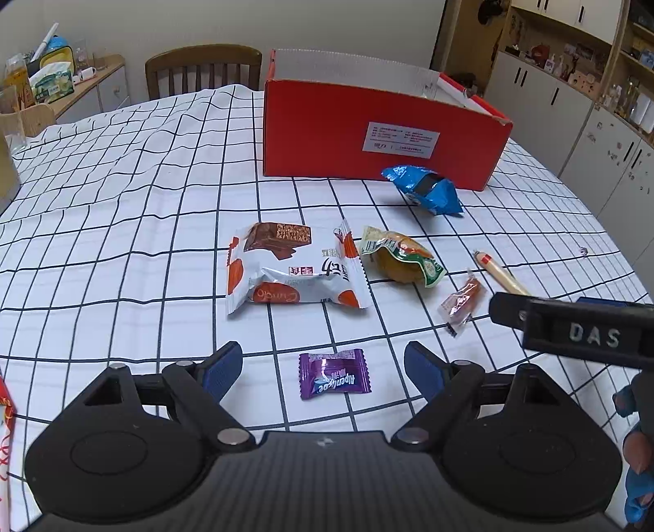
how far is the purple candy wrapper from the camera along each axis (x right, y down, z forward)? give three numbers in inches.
(0.5, 2.2, 6.8)
